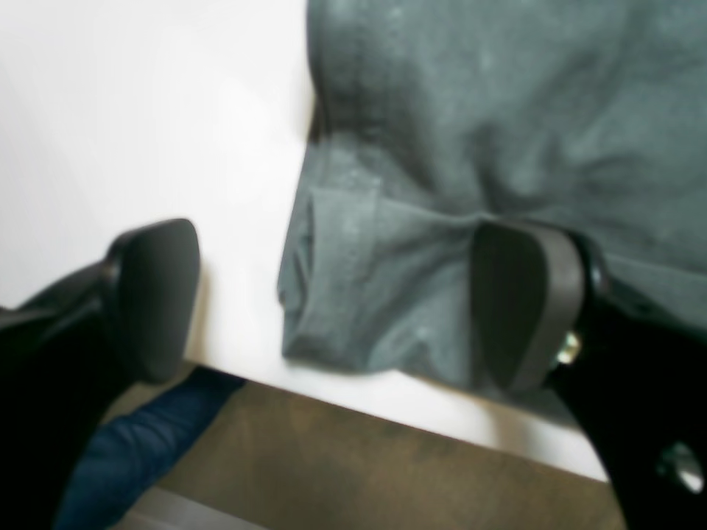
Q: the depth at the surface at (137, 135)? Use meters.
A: 0.130 m
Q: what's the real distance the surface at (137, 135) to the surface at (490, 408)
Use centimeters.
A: 14.8 cm
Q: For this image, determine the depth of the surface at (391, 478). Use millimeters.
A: 1018 mm
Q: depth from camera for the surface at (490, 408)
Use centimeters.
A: 13.3 cm
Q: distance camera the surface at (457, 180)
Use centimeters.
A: 11.1 cm
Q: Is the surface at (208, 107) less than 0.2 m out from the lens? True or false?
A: true
